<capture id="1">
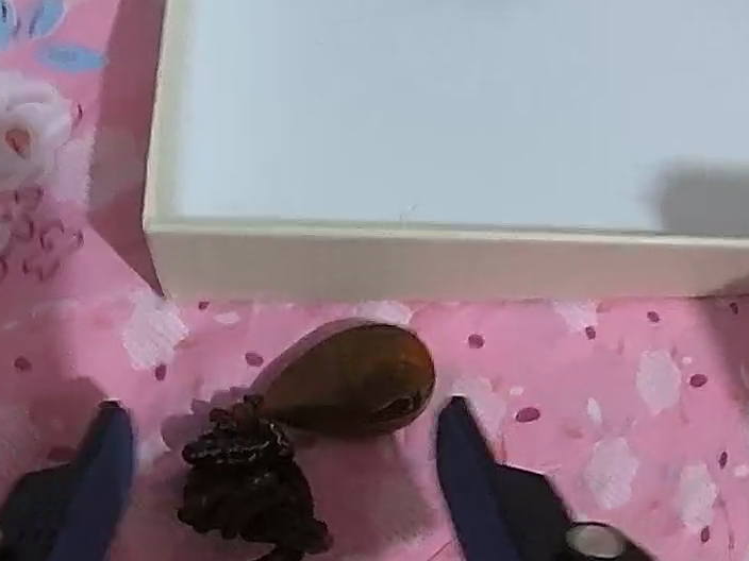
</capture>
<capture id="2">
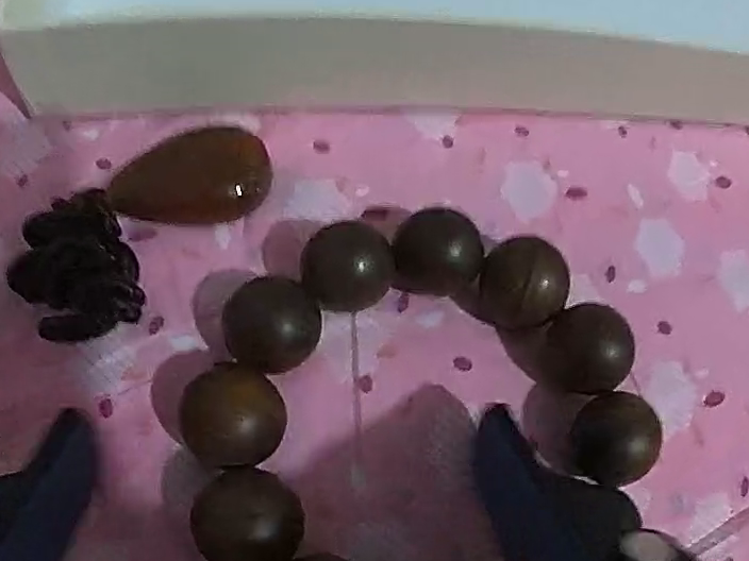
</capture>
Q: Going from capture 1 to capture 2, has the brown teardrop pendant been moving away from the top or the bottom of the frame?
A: the bottom
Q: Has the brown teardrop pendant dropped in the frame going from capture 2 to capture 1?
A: yes
